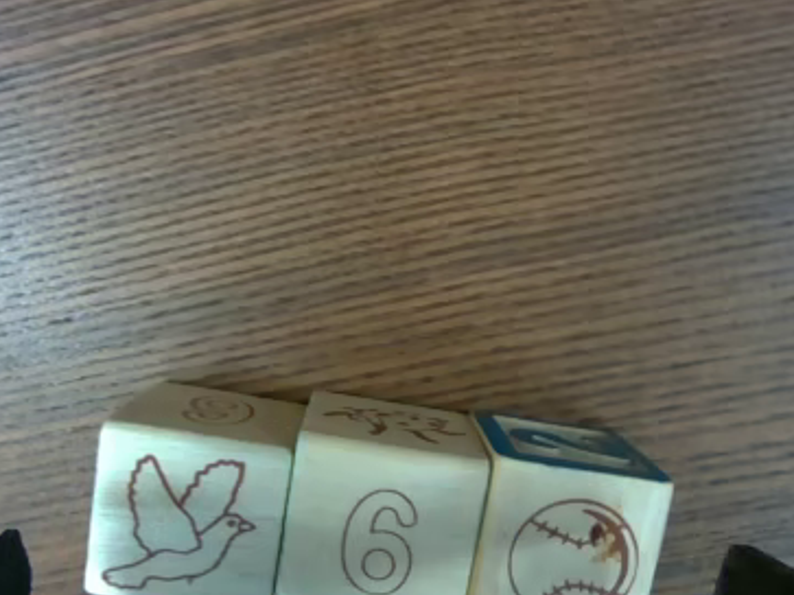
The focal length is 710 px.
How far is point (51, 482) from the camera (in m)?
0.143
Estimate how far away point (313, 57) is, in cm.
13.3
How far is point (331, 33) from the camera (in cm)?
13.2
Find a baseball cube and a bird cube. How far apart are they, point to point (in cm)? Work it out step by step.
Baseball cube: at (580, 493), depth ≈ 11.0 cm
Bird cube: at (195, 449), depth ≈ 11.1 cm
Difference in the image plane ≈ 6.0 cm
Depth difference = 11.1 - 11.0 = 0.1 cm
Total distance = sqrt(difference in the image plane^2 + depth difference^2) = sqrt(6.0^2 + 0.1^2) = 6.0 cm
